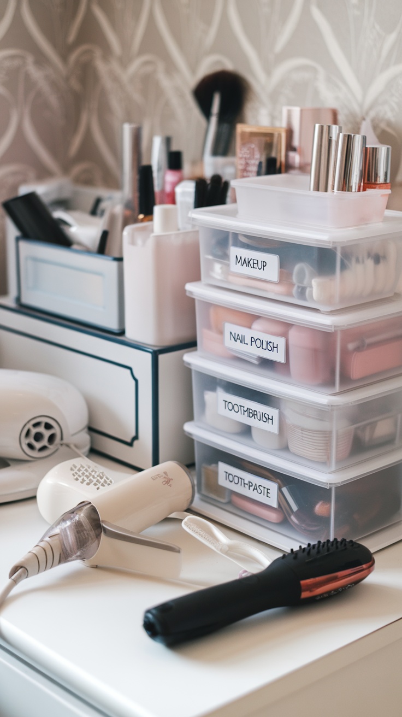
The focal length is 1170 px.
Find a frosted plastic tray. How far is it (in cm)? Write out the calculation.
Position in the image: (305, 202)
Edge pixels: (236, 195), (384, 209)
Span in the image = sqrt((384 - 236)^2 + (209 - 195)^2) = 149 px
True span: about 15.0 cm
Depth = focal length * true span / span in the image = 1170 * 15.0 / 149 = 117.8 cm
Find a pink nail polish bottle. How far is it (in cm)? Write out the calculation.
Position in the image: (172, 176)
Edge pixels: (168, 204), (176, 151)
Span in the image = sqrt((176 - 168)^2 + (204 - 151)^2) = 54 px
True span: about 6.8 cm
Depth = focal length * true span / span in the image = 1170 * 6.8 / 54 = 147.3 cm
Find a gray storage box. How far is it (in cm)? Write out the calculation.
Position in the image: (71, 284)
Edge pixels: (18, 261), (122, 305)
Span in the image = sqrt((122 - 18)^2 + (305 - 261)^2) = 113 px
True span: about 14.0 cm
Depth = focal length * true span / span in the image = 1170 * 14.0 / 113 = 145.0 cm
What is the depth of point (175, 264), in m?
1.32
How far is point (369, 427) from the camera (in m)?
1.22
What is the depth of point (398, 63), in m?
1.31
